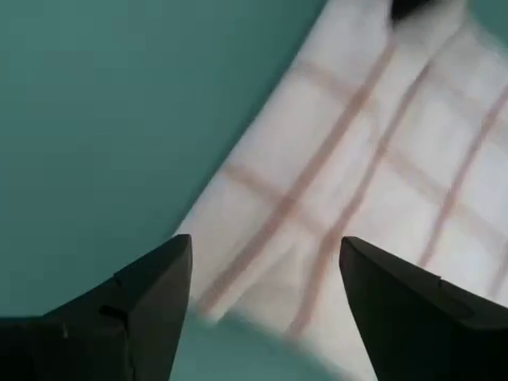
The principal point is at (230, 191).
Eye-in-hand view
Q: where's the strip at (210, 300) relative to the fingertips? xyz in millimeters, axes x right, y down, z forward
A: [-21, 38, 71]
